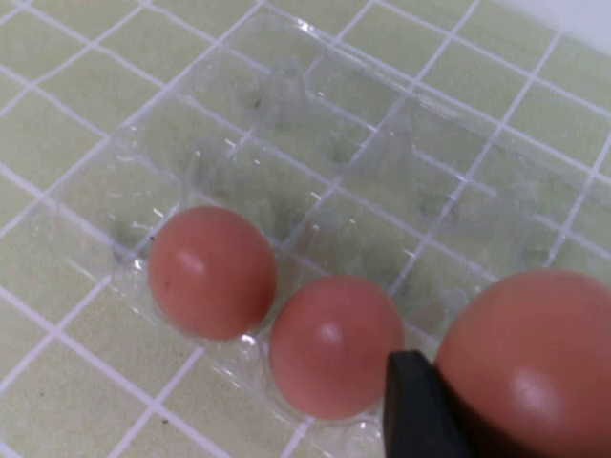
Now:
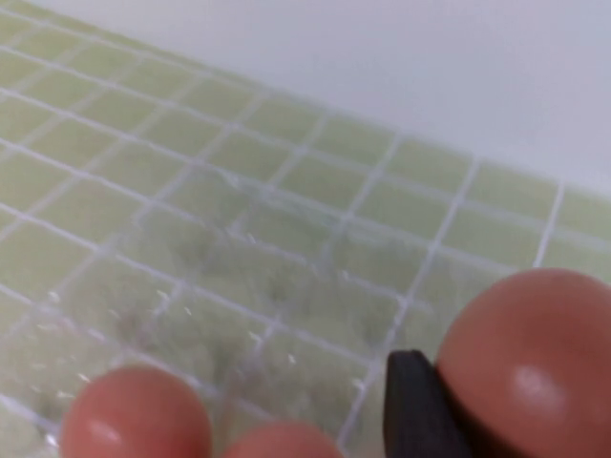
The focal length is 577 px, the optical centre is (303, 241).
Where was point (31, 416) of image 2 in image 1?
[106, 240]
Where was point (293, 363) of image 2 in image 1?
[350, 226]
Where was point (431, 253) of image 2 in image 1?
[496, 133]
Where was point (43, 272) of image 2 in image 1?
[113, 105]
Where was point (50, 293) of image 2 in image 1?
[120, 127]
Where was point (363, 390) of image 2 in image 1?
[412, 260]
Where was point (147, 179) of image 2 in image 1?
[214, 17]
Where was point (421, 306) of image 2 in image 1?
[479, 185]
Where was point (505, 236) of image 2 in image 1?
[574, 123]
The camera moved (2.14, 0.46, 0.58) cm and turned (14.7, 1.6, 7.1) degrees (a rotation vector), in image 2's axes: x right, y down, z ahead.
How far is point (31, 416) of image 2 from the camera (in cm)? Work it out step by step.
Same point in image 1: (106, 240)
Lens distortion: small
With the camera's turn undone = (106, 240) rotated by (-14.7, -1.6, -7.1) degrees = (91, 419)
Parallax in x = 91 - 31 = 60 px
Pixels from centre = 91 - 303 = -212 px
Depth = (focal length * move right - pixels from centre * move ahead) / parallax = (577 * 2.14 - (-212) * 0.58) / 60 = (1234.78 - (-122.96)) / 60 = 1357.74 / 60 = 22.6 cm
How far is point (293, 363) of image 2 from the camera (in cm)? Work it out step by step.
Same point in image 1: (350, 226)
Lens distortion: small
With the camera's turn undone = (350, 226) rotated by (-14.7, -1.6, -7.1) degrees = (342, 371)
Parallax in x = 342 - 293 = 49 px
Pixels from centre = 342 - 303 = 39 px
Depth = (focal length * move right - pixels from centre * move ahead) / parallax = (577 * 2.14 - 39 * 0.58) / 49 = (1234.78 - 22.62) / 49 = 1212.16 / 49 = 24.7 cm
